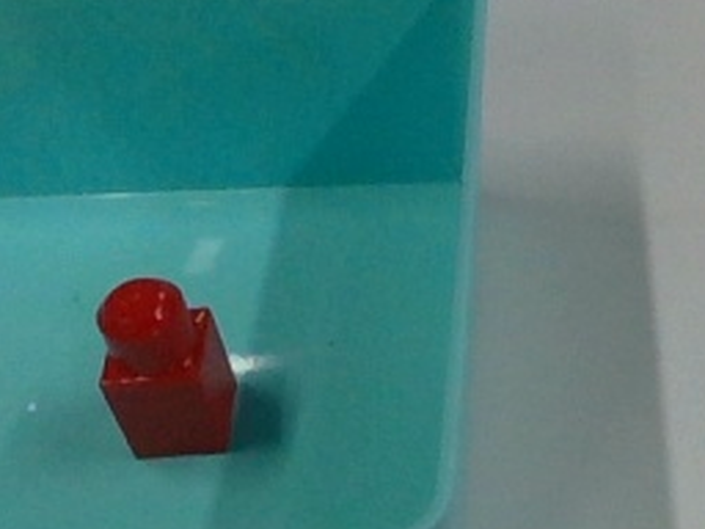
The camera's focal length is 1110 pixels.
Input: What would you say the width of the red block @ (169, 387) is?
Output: ~38 millimeters
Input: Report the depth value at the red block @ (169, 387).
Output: ~332 millimeters
